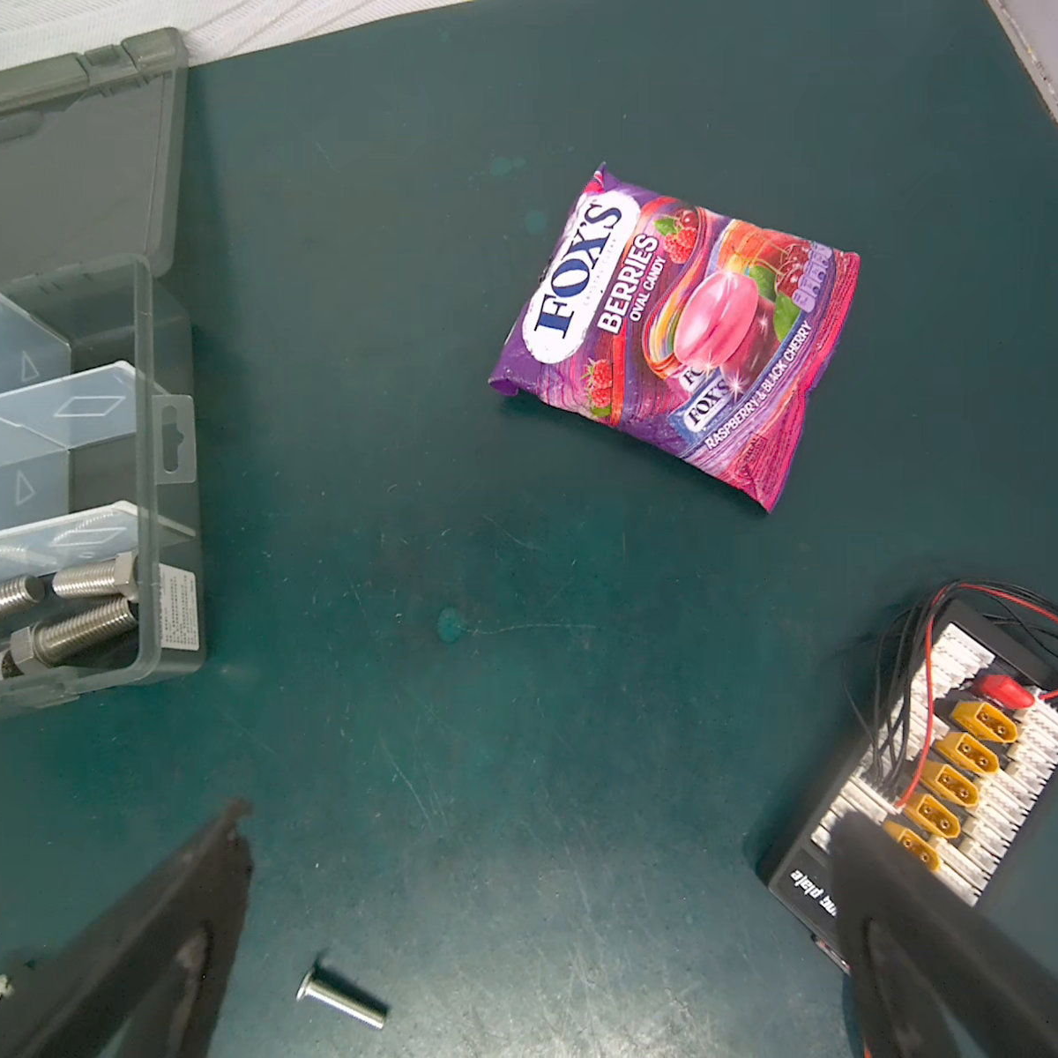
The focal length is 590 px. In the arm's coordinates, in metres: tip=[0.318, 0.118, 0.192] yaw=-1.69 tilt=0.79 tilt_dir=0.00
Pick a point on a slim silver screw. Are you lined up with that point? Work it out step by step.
Slim silver screw: at (312, 989)
Where the gripper would land if lowered straight down: (577, 766)
Offset right in the image ~ -0.112 m
Offset up in the image ~ -0.080 m
Image right, in the arm's axes = (cos(yaw), sin(yaw)) = (cos(-1.69), sin(-1.69)) = (-0.119, -0.993)
Image up, in the arm's axes = (-sin(yaw), cos(yaw)) = (0.993, -0.119)
Move = offset right * image right + offset up * image up = -0.112 * (-0.119, -0.993) + (-0.080) * (0.993, -0.119) = (-0.066, 0.121) m
Target = tip + move = (0.318, 0.118) + (-0.066, 0.121) = (0.252, 0.239) m
Distance to move = sqrt((-0.066)**2 + 0.121**2) = 0.138 m
Lined up (within 0.02 m)? 0.138 >= 0.02, so no
